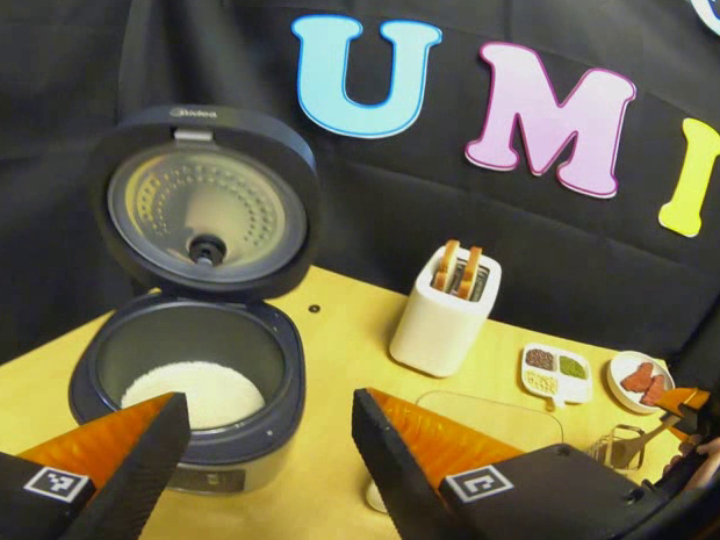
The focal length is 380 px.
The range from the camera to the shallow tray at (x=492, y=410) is 53.6 cm.
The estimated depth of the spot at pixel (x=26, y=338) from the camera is 67.0 cm.
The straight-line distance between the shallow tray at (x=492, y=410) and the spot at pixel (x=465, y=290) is 22.9 cm.
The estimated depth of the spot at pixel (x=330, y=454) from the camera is 42.1 cm.
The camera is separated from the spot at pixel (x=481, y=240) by 78.5 cm.
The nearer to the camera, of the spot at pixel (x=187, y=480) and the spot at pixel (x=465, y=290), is the spot at pixel (x=187, y=480).
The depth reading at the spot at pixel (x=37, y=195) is 61.1 cm.
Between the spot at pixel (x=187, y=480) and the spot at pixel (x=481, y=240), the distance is 72.4 cm.
